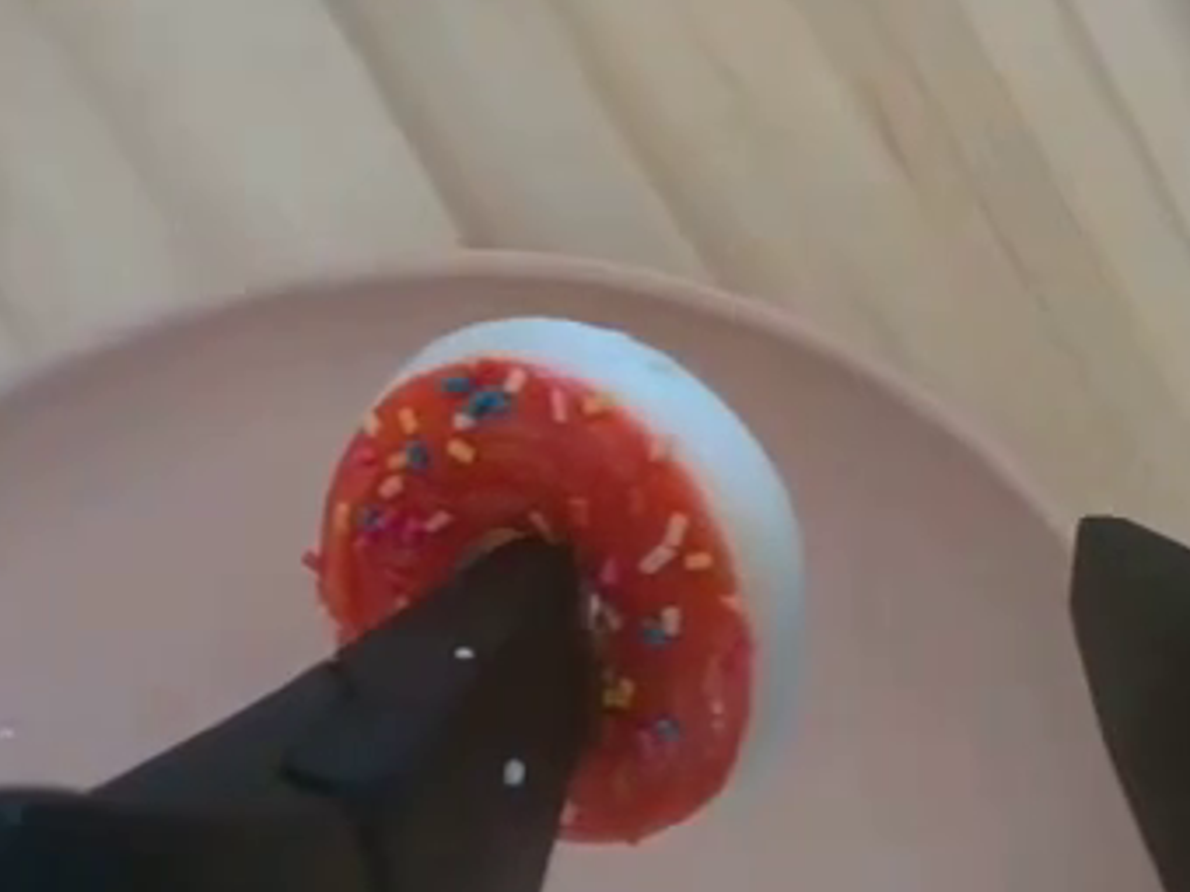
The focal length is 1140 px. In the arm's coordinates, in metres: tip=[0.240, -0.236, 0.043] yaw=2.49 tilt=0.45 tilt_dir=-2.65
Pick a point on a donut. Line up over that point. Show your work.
Donut: pixel (544, 432)
Spot straight below the gripper: (742, 523)
Offset right in the image ≈ -0.030 m
Offset up in the image ≈ 0.013 m
Image right, in the arm's axes = (cos(yaw), sin(yaw)) = (cos(2.49), sin(2.49)) = (-0.795, 0.606)
Image up, in the arm's axes = (-sin(yaw), cos(yaw)) = (-0.606, -0.795)
Move = offset right * image right + offset up * image up = -0.030 * (-0.795, 0.606) + 0.013 * (-0.606, -0.795) = (0.016, -0.029) m
Goal = tip + move = (0.240, -0.236) + (0.016, -0.029) = (0.256, -0.265) m
Length of the move = sqrt(0.016^2 + (-0.029)^2) = 0.033 m
Lined up before the move (within 0.02 m)? 0.033 >= 0.02, so no
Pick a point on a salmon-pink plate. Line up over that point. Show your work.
Salmon-pink plate: pixel (29, 603)
Spot straight below the gripper: (742, 523)
Offset right in the image ≈ -0.091 m
Offset up in the image ≈ -0.009 m
Image right, in the arm's axes = (cos(yaw), sin(yaw)) = (cos(2.49), sin(2.49)) = (-0.795, 0.606)
Image up, in the arm's axes = (-sin(yaw), cos(yaw)) = (-0.606, -0.795)
Move = offset right * image right + offset up * image up = -0.091 * (-0.795, 0.606) + (-0.009) * (-0.606, -0.795) = (0.078, -0.048) m
Goal = tip + move = (0.240, -0.236) + (0.078, -0.048) = (0.318, -0.284) m
Length of the move = sqrt(0.078^2 + (-0.048)^2) = 0.092 m
Lined up before the move (within 0.02 m)? 0.092 >= 0.02, so no
